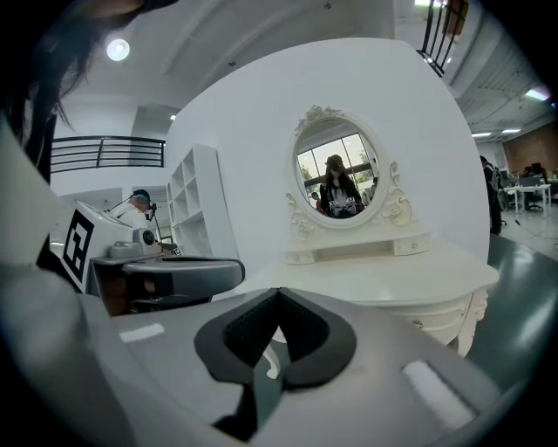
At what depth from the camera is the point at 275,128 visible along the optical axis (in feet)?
2.515

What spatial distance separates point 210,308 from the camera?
65mm

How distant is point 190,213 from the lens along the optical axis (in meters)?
1.121

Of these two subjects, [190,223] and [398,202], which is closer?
[398,202]

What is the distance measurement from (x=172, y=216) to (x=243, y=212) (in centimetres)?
119.7

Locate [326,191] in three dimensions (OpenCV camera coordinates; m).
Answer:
(0.257, -0.169, 0.693)

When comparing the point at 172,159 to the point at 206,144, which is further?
the point at 172,159

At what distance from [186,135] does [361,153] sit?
227.5cm

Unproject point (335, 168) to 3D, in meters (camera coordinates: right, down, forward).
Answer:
(0.298, -0.287, 0.650)

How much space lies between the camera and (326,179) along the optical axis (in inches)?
26.84

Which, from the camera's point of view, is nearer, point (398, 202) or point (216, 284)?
point (216, 284)

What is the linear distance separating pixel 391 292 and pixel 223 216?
1.213m

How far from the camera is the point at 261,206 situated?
92.1 cm

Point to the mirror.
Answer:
(336,174)

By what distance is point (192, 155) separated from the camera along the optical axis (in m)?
1.044

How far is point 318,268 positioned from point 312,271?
0.119ft

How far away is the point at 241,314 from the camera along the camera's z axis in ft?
0.209

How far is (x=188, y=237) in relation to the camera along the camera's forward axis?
136.7 centimetres

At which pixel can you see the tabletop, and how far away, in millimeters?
[393, 280], 314 millimeters
